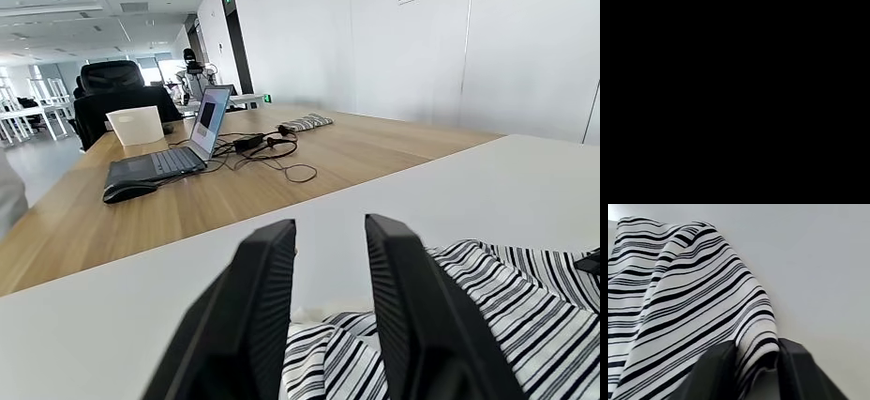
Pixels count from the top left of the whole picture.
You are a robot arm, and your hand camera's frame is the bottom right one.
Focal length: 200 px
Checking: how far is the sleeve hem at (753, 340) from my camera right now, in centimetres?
9.3 centimetres

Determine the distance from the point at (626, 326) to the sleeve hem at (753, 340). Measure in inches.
4.0 inches

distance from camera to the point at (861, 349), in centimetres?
9.3 centimetres

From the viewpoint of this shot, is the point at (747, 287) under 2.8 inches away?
no

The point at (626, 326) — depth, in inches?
5.9 inches

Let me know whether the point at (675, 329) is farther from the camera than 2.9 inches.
yes

